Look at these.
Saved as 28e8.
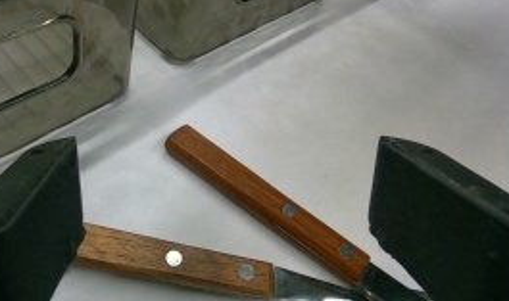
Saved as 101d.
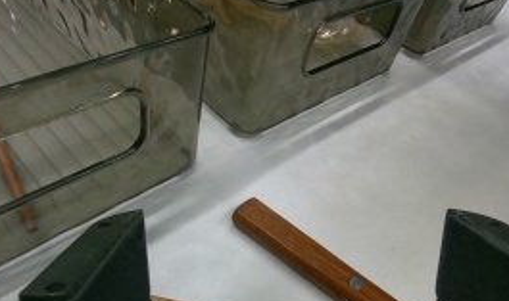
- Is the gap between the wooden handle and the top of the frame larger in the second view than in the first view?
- yes
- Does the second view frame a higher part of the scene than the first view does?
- yes
